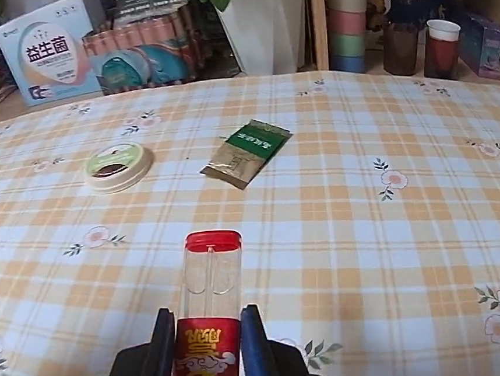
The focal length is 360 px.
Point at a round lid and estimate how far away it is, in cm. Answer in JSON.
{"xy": [201, 240], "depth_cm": 14.2}
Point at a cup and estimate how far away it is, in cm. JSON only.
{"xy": [440, 63], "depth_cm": 50.3}
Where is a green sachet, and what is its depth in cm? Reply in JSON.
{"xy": [253, 145], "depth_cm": 40.8}
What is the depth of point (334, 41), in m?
0.535
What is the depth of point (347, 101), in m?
0.467
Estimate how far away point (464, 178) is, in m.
0.324
